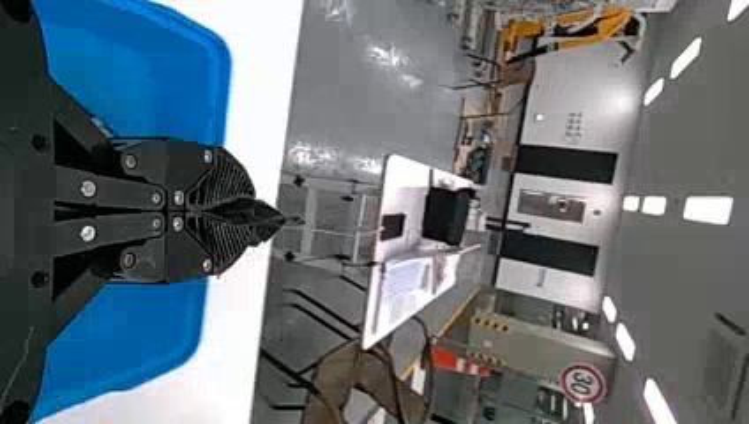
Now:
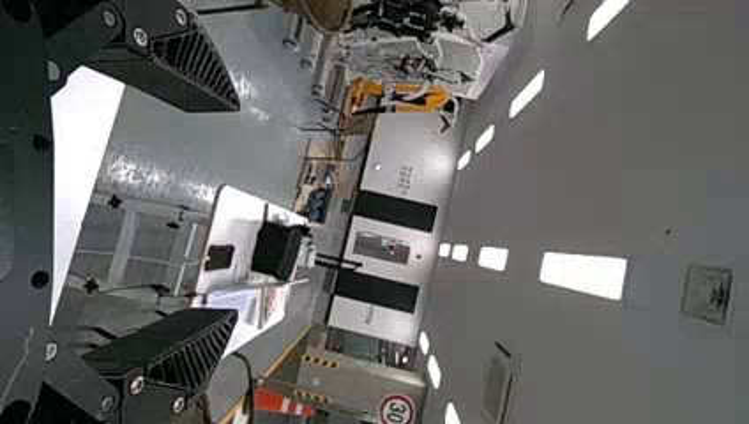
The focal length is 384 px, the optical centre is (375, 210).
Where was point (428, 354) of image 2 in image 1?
[615, 322]
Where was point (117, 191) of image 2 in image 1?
[299, 172]
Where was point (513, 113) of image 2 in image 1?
[733, 15]
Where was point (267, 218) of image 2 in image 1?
[433, 183]
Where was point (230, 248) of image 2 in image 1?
[401, 216]
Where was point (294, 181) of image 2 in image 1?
[450, 143]
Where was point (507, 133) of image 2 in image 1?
[723, 43]
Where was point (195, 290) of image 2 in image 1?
[374, 259]
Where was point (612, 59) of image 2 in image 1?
out of view
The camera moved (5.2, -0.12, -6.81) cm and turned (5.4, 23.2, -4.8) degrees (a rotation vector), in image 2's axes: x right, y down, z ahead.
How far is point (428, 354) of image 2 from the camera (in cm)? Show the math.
Match in image 1: (615, 322)
Lens distortion: small
With the camera's turn undone = (615, 322) rotated by (-5.4, -23.2, 4.8) degrees = (429, 355)
Shift in x = 429 - 428 = 1 px, too small to triangulate
Estimated depth ≈ 764.3 cm
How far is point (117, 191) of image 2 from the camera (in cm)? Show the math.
Match in image 1: (299, 172)
Lens distortion: small
With the camera's turn undone = (299, 172) rotated by (-5.4, -23.2, 4.8) degrees = (116, 190)
Shift in x = 116 - 117 = -1 px, too small to triangulate
Estimated depth ≈ 165.8 cm
